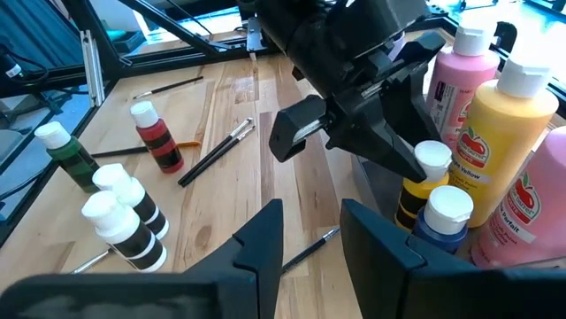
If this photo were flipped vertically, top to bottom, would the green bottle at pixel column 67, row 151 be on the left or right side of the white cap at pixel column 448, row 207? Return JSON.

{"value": "left"}

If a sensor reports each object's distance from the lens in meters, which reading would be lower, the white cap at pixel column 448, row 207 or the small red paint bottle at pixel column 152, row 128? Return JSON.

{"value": "the white cap"}

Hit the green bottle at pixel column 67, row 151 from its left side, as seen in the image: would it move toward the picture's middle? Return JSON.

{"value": "yes"}

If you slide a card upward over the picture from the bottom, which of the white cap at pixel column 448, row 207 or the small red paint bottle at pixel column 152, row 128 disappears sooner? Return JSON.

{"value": "the white cap"}

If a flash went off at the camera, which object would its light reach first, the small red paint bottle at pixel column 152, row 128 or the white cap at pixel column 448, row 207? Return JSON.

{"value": "the white cap"}

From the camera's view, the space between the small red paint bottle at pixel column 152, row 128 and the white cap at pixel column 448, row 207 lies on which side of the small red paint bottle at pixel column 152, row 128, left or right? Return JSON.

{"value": "right"}

